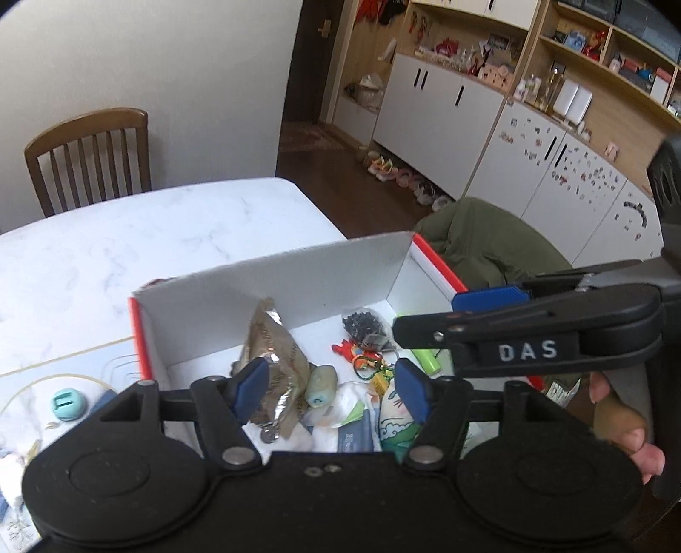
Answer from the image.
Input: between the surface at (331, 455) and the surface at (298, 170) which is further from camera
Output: The surface at (298, 170)
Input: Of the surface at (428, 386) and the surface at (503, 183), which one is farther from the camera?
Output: The surface at (503, 183)
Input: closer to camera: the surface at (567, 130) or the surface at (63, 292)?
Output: The surface at (63, 292)
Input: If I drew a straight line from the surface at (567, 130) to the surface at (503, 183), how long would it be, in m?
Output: 0.524 m
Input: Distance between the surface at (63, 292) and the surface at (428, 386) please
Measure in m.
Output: 0.426 m
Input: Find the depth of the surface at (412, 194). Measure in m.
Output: 2.220 m
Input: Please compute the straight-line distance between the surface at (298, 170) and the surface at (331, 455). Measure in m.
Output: 2.267 m
